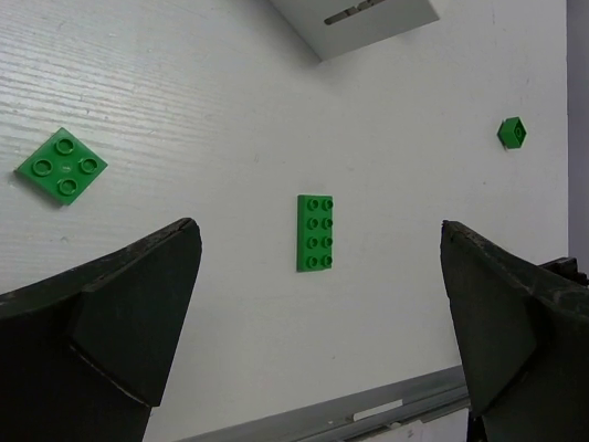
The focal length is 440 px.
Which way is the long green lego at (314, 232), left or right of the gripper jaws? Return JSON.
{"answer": "left"}

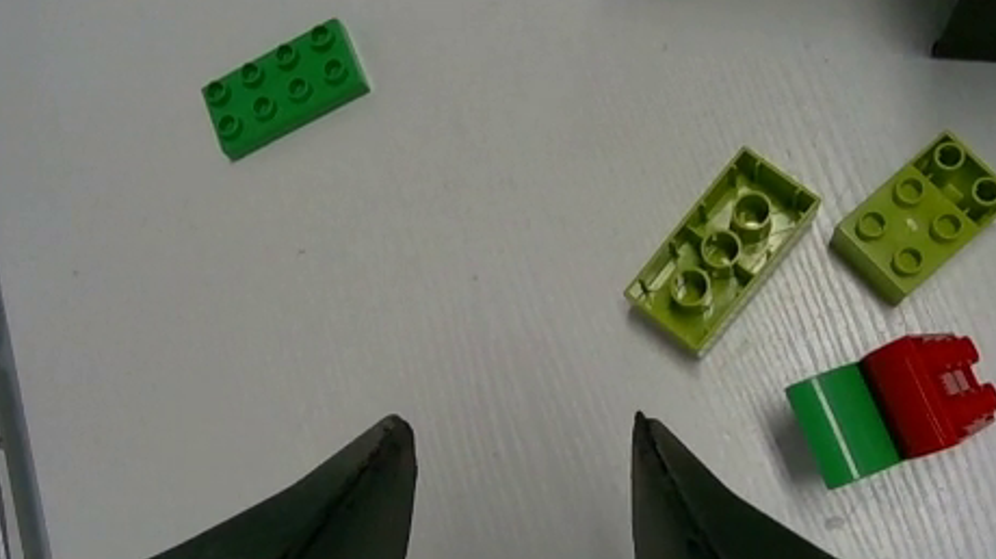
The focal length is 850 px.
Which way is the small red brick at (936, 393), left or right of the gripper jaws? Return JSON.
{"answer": "right"}

